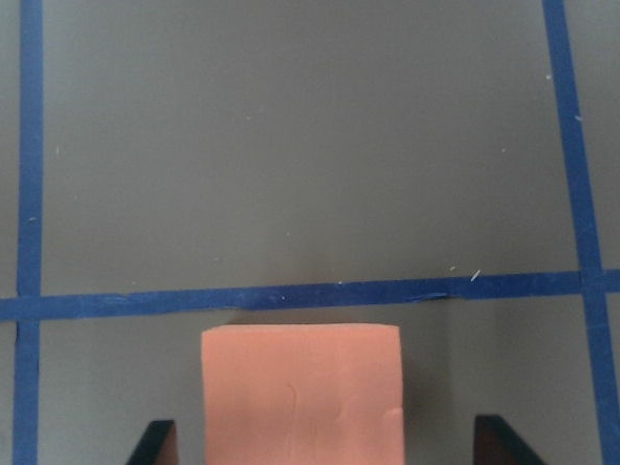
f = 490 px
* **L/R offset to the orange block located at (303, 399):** left: 0.7 cm
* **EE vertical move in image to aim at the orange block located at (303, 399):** up
